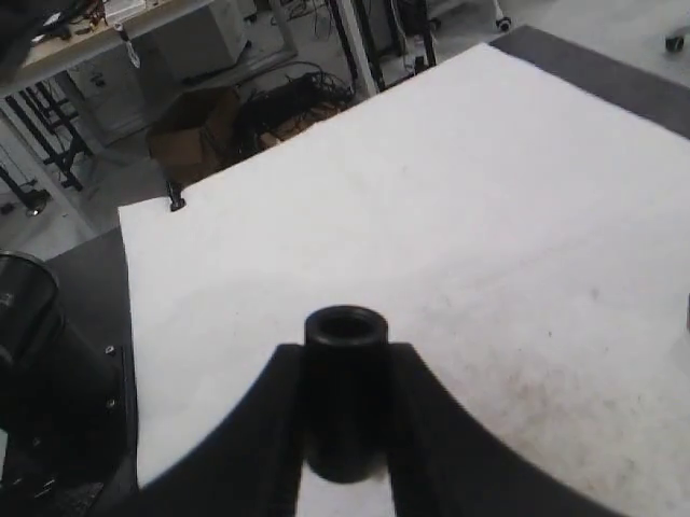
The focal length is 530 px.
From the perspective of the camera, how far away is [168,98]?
2998 mm

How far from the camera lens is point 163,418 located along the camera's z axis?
0.48m

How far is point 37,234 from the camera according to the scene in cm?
230.5

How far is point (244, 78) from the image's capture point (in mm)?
2866

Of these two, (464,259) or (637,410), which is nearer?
(637,410)

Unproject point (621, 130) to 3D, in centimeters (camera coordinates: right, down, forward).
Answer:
(30.1, -11.3, 58.2)

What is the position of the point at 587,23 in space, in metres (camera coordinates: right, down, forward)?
(0.976, -0.855, 2.160)

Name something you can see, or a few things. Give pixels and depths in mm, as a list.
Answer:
- black sleeve [345,393]: 107 mm

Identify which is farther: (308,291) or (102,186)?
(102,186)

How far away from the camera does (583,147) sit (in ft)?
1.91

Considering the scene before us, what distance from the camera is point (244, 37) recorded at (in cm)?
314.2

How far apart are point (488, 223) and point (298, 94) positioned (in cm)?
170.5

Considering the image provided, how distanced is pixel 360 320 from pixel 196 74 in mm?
3184

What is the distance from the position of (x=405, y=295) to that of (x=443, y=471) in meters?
0.44

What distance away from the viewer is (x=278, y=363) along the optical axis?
0.10 meters

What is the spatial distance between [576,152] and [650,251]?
0.522ft

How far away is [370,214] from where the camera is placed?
60.8cm

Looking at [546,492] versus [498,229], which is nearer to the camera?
[546,492]
